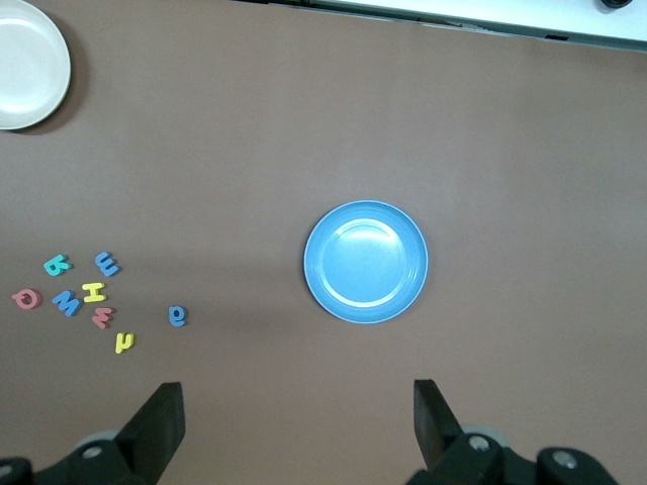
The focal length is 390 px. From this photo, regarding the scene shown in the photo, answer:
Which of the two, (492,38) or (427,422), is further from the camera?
(492,38)

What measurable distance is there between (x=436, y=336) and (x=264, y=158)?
1.346 feet

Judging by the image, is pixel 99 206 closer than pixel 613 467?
Yes

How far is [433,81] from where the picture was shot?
0.636 meters

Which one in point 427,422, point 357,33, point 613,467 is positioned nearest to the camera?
point 427,422

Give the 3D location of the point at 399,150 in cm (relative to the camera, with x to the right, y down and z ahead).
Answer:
(12.2, -15.4, 64.0)

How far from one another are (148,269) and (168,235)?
2.52 inches

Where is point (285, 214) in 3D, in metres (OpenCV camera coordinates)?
(-0.065, -0.048, 0.639)

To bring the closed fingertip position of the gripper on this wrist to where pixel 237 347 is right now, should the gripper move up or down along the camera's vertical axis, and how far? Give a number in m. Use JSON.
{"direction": "down", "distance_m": 0.111}

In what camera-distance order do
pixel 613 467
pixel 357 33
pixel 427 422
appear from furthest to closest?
1. pixel 613 467
2. pixel 357 33
3. pixel 427 422

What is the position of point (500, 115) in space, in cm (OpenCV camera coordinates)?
(29.0, -21.2, 64.1)

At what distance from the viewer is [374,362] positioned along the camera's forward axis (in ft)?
2.141

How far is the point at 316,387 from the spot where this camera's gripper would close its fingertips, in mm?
520

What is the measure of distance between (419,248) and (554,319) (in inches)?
10.59

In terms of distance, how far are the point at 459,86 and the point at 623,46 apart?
0.283 m

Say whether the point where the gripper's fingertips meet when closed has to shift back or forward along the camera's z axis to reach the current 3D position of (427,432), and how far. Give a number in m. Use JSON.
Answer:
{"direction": "back", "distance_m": 0.034}

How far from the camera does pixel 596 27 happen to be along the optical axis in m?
0.627

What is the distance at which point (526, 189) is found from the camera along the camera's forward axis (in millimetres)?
648

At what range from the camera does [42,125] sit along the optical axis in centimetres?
62.3

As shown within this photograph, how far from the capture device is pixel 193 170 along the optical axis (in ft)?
2.073

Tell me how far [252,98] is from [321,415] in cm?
53.6

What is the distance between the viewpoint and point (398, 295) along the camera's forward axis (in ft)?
2.092

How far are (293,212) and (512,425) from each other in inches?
20.47

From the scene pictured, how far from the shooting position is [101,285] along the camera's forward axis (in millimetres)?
631

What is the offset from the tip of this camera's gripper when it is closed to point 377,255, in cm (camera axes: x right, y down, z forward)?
(9.6, -4.2, 47.6)

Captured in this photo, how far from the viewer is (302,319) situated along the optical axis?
64.6 cm
